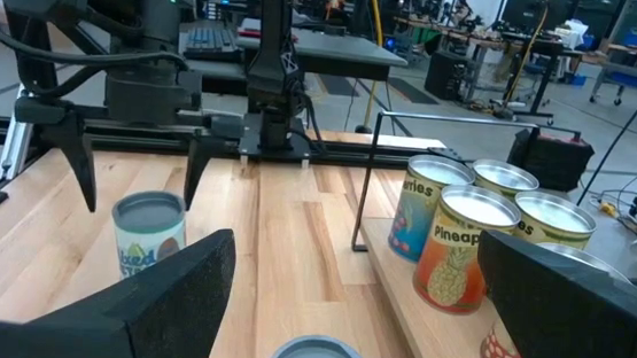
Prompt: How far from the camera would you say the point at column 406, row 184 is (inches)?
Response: 15.0 inches

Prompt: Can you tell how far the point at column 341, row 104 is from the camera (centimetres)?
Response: 333.1 centimetres

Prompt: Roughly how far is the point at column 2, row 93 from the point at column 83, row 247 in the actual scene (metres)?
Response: 3.295 metres

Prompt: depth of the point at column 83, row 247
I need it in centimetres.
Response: 41.6 centimetres

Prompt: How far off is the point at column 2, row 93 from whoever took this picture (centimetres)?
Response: 283.6 centimetres

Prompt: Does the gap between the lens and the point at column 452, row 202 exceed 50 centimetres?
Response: no

